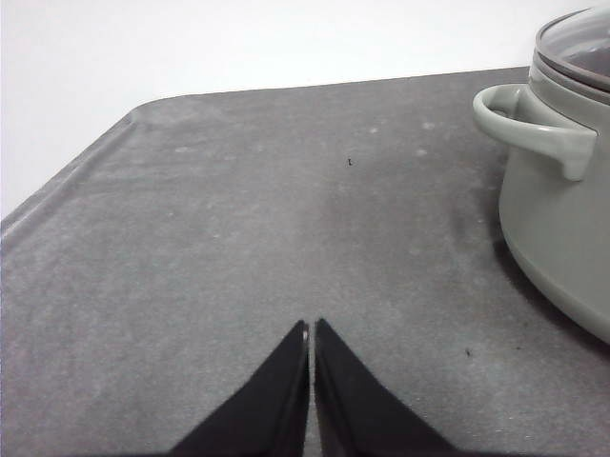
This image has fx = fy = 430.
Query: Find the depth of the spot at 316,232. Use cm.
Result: 37.1
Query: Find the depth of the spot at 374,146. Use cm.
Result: 50.6
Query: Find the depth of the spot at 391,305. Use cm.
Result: 29.1
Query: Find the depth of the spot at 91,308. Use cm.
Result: 32.0
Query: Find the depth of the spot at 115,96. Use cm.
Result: 76.4
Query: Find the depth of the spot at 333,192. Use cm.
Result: 42.6
